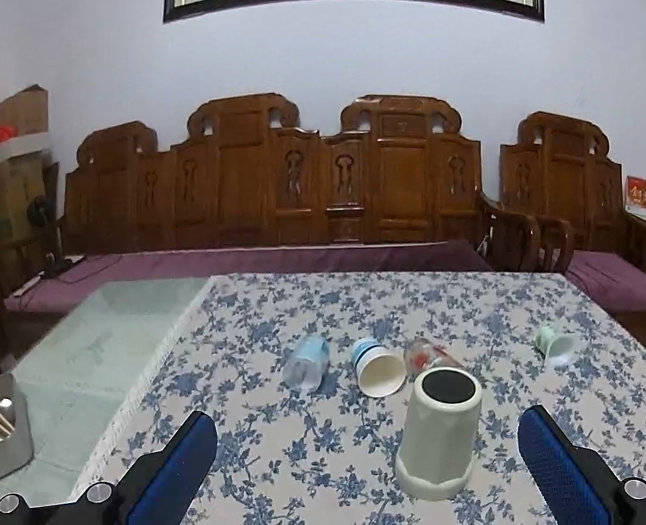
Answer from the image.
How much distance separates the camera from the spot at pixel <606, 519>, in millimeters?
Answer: 48 millimeters
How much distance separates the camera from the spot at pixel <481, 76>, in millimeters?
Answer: 1453 millimeters
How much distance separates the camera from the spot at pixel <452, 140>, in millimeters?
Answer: 1526 millimeters
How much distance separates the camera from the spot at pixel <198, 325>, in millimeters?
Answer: 744 millimeters
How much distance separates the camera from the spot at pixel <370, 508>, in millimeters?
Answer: 337 millimeters
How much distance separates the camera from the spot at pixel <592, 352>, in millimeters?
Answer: 567 millimeters
